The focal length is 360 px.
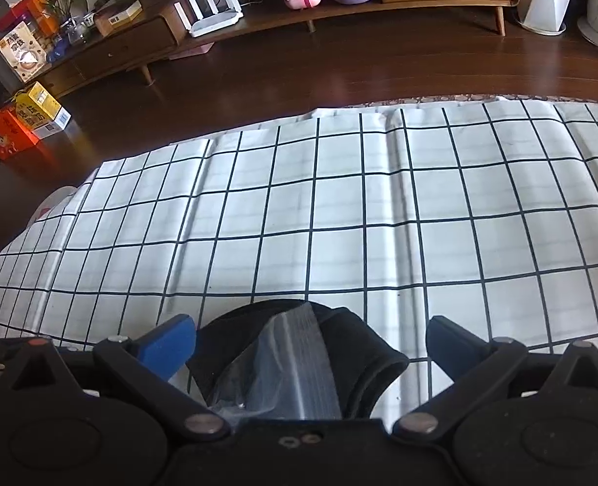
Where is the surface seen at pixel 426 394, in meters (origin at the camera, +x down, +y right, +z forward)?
(0.086, 0.070, 0.183)

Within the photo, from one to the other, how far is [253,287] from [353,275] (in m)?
0.069

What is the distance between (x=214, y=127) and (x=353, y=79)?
1.645ft

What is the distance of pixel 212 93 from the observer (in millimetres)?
1308

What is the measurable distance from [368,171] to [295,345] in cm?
15.6

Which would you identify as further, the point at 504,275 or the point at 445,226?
the point at 445,226

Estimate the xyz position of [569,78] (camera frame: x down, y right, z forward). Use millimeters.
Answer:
(-561, 928, 899)

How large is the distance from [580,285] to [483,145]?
13.4cm

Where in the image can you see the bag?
[291, 365]

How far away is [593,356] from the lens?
6.5 centimetres

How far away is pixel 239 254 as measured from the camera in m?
0.267

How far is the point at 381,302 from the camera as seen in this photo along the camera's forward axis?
21.8 centimetres

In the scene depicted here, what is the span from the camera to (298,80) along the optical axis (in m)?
1.199

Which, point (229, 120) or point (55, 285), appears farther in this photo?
point (229, 120)

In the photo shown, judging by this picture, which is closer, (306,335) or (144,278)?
(306,335)

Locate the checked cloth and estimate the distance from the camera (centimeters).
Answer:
(369, 204), 25.8 centimeters

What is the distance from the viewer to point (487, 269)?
0.208 meters

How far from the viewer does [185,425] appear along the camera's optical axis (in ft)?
0.187

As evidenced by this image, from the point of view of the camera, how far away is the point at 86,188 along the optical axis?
37.7 cm
